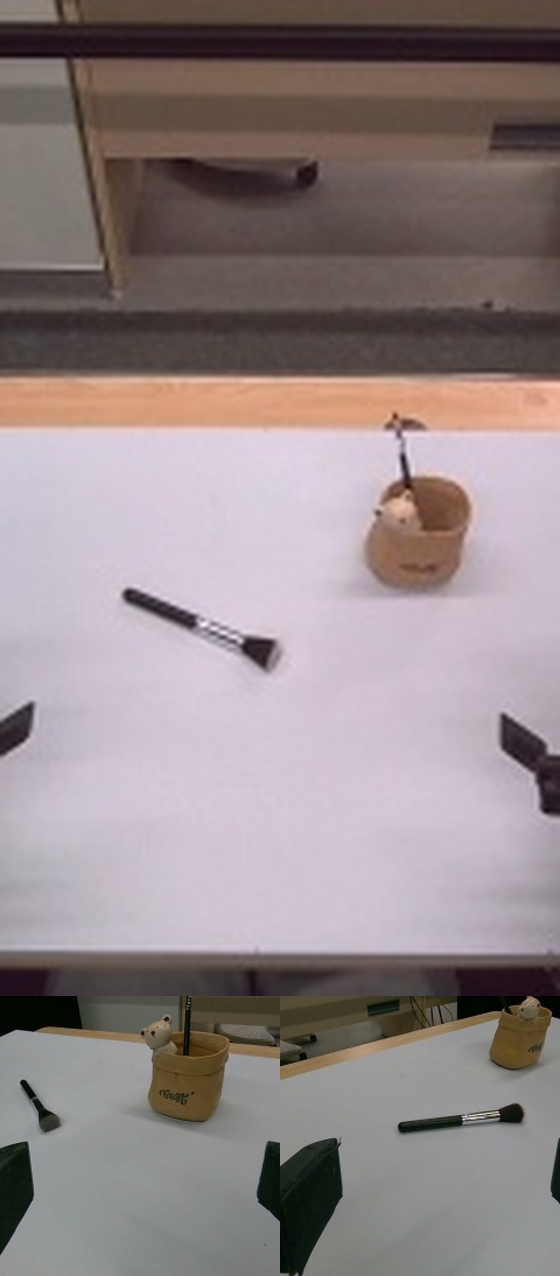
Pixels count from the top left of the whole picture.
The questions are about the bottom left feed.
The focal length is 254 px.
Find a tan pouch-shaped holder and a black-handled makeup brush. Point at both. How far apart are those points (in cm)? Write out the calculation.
Tan pouch-shaped holder: pixel (188, 1077), depth ≈ 24.9 cm
Black-handled makeup brush: pixel (39, 1106), depth ≈ 33.1 cm
Offset in the image plane ≈ 17.5 cm
Depth offset = 33.1 - 24.9 = 8.2 cm
Total distance = √(offset in the image plane² + depth offset²) = √(17.5² + 8.2²) = 19.3 cm
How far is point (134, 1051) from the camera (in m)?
0.461
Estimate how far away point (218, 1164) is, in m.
0.232
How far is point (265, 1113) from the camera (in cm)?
28.0
